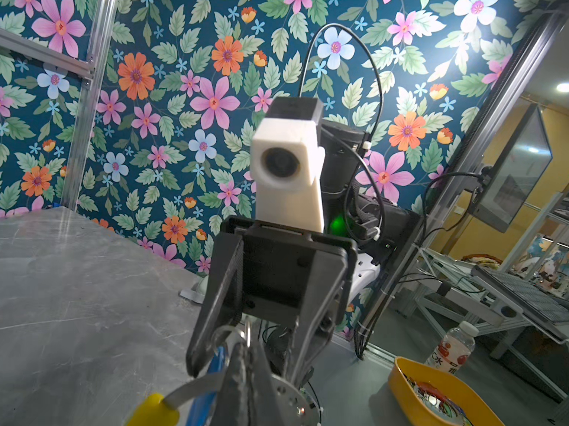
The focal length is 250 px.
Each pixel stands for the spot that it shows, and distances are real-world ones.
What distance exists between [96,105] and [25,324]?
601 mm

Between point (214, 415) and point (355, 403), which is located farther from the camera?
point (355, 403)

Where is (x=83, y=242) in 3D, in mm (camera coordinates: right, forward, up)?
(-542, 601, -75)

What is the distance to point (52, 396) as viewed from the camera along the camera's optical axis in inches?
12.25

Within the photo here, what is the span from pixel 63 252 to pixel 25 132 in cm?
30.8

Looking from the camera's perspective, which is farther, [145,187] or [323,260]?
[145,187]

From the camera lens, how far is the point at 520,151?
56.4 cm

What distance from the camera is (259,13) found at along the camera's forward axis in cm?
63.3

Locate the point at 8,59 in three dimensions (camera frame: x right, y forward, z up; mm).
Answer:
(-602, 464, 315)

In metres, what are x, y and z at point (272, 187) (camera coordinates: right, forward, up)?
(-0.008, 0.145, 0.014)

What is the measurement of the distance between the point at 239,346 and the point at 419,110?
73.4 cm

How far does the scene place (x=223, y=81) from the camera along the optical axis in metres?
0.67

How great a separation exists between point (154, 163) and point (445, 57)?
803 mm

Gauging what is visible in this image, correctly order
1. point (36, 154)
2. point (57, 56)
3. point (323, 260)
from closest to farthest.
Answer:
point (323, 260) < point (57, 56) < point (36, 154)

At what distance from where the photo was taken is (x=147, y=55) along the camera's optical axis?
66.1cm

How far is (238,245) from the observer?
168 millimetres

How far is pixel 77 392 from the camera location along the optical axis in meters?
0.33

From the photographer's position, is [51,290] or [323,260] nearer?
[323,260]

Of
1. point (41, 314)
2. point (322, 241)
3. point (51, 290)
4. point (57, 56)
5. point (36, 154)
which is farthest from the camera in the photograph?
point (36, 154)

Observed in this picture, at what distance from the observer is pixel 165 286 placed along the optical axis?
61.4 cm

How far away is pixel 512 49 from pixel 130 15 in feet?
3.11

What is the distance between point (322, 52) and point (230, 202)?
1.452 ft

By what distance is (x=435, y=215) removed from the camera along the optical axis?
69.9cm
